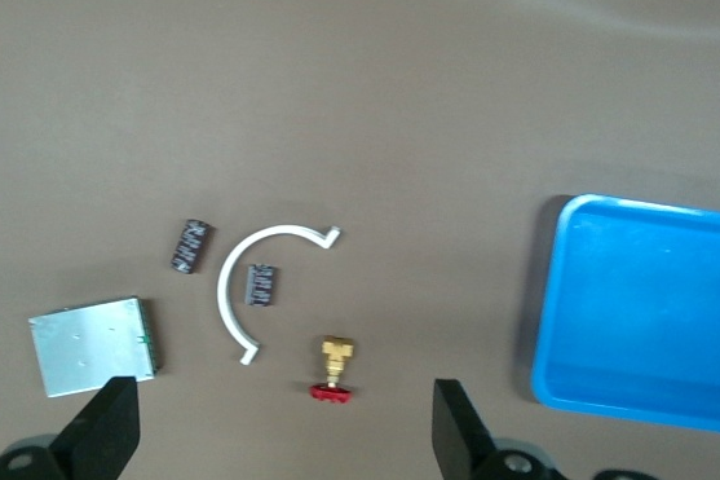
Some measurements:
### 38 inches forward along the gripper axis — would that still leave it short of the white curved clamp?
no

### Before grasping the white curved clamp, should you move the gripper right?
yes

